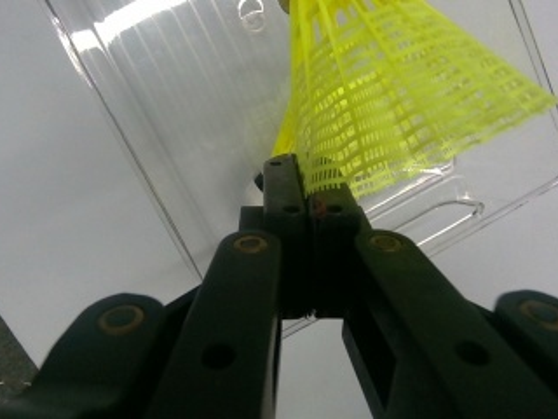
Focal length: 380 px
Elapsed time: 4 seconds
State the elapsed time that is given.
4 seconds
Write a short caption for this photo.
Gripper at a yellow mesh shuttlecock
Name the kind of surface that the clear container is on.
A plain, pale gray-white surface
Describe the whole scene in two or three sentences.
A black robotic gripper reaches in from the bottom of the photo, with its jaws close together near a bright yellow mesh object that looks like the skirt of a badminton shuttlecock. Behind them is a clear plastic container with ridges along one side. It rests on a plain, pale surface.
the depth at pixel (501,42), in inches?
8.8 inches
